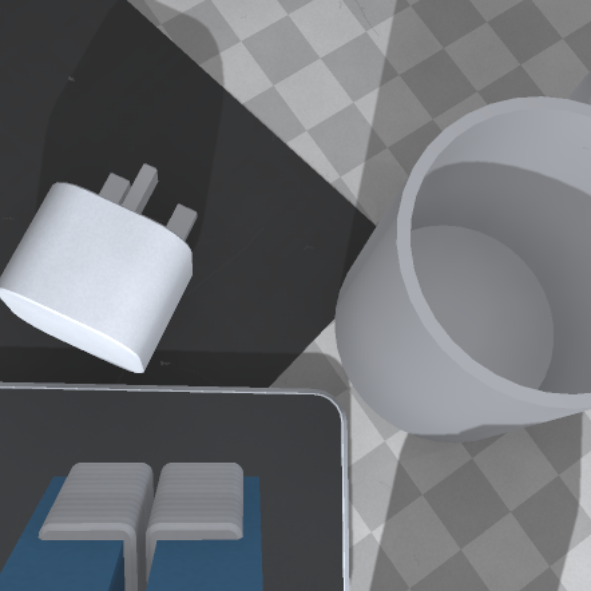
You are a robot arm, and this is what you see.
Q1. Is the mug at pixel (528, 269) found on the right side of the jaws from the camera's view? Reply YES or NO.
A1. YES.

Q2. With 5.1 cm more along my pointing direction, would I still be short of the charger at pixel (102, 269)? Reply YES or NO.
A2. YES.

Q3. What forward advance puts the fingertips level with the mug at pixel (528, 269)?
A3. Around 16.9 cm.

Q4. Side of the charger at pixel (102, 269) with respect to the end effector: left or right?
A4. Left.

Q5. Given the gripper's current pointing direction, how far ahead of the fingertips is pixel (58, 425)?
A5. Around 13.5 cm.

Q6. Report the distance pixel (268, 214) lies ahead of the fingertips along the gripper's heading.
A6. Around 17.6 cm.

